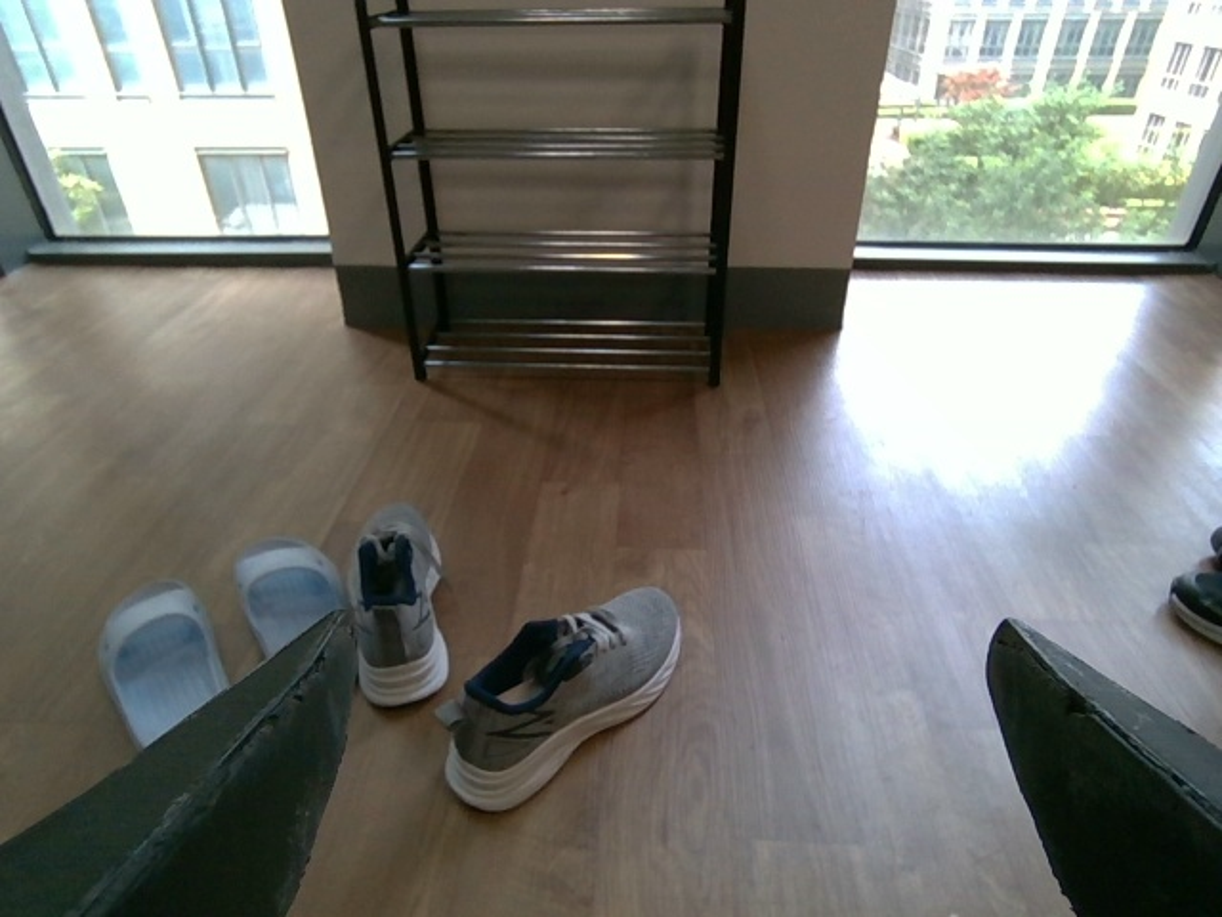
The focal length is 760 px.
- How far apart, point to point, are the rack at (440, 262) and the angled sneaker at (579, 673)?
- Roughly 37.2 inches.
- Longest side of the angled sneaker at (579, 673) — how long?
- Roughly 10.5 inches.
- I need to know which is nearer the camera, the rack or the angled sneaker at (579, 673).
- The angled sneaker.
